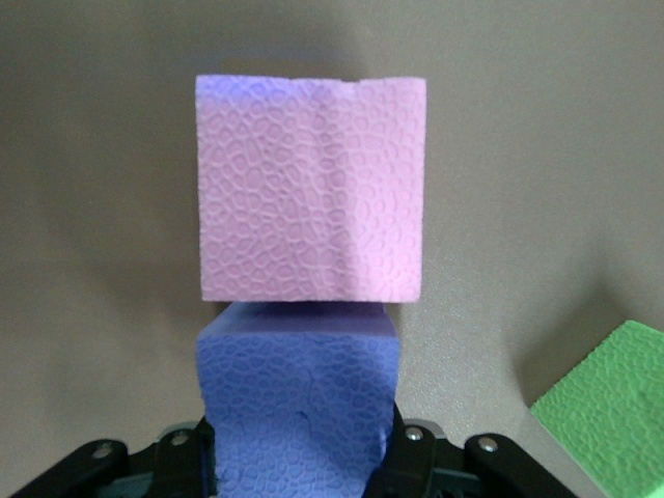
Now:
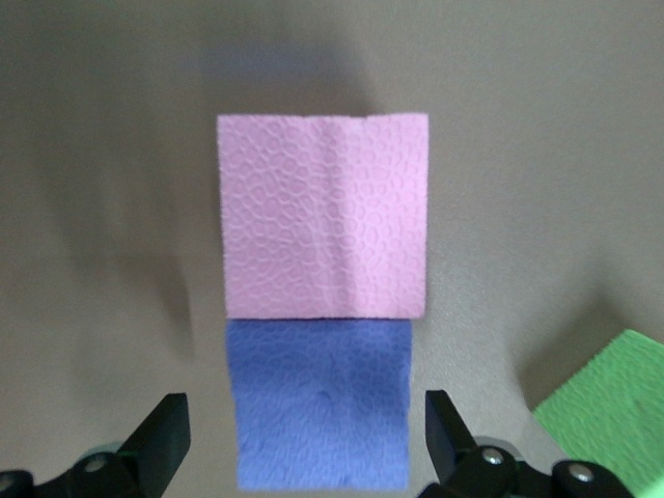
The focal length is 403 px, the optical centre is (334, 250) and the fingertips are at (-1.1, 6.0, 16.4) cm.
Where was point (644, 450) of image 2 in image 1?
[651, 444]
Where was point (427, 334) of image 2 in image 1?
[420, 325]
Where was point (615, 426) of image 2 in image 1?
[619, 420]
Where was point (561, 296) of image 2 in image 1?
[560, 285]
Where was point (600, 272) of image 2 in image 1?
[599, 259]
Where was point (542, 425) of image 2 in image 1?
[540, 421]
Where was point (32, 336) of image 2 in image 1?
out of view
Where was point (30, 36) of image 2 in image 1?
out of view
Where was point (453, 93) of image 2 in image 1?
[449, 73]
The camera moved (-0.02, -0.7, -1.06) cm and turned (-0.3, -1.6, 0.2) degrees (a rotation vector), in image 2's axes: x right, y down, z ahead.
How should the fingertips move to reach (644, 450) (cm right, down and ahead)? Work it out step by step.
Match in image 1: (651, 444)
Lens distortion: small
With the camera's turn undone = (651, 444) rotated by (0.3, 1.6, -0.2) degrees = (669, 445)
Disparity in x = 669 − 644 = 25 px
Pixels from centre = 669 − 334 = 335 px
Depth = (focal length × move right − pixels from centre × move ahead) ÷ disparity = (403 × (-0.02) − 335 × (-1.06)) ÷ 25 = (-8.06 − (-355.1)) ÷ 25 = 347.04 ÷ 25 = 13.9 cm
Right of the camera = (x − centre x) × depth ÷ focal length = (644 − 334) × 13.9 ÷ 403 = 10.7 cm
Down from the camera = (y − centre y) × depth ÷ focal length = (450 − 250) × 13.9 ÷ 403 = 6.9 cm
From the fingertips = (right, down, depth) − fingertips = (10.7, 6.9, 13.9) − (-1.1, 6.0, 16.4) = (11.8, 0.9, -2.5) cm
Would the fingertips close on that exact spot? no
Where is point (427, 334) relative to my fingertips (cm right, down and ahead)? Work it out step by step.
Match in image 1: (420, 325)
Lens distortion: small
With the camera's turn undone = (420, 325) rotated by (0.3, 1.6, -0.2) degrees = (432, 323)
Disparity in y = 323 − 334 = -11 px
Pixels from centre = 323 − 250 = 73 px
Depth = (focal length × move down − pixels from centre × move ahead) ÷ disparity = (403 × (-0.7) − 73 × (-1.06)) ÷ (-11) = (-282.1 − (-77.38)) ÷ (-11) = -204.72 ÷ (-11) = 18.6 cm
Right of the camera = (x − centre x) × depth ÷ focal length = (427 − 334) × 18.6 ÷ 403 = 4.3 cm
Down from the camera = (y − centre y) × depth ÷ focal length = (334 − 250) × 18.6 ÷ 403 = 3.9 cm
From the fingertips = (right, down, depth) − fingertips = (4.3, 3.9, 18.6) − (-1.1, 6.0, 16.4) = (5.4, -2.1, 2.2) cm
Would the fingertips close on that exact spot? no
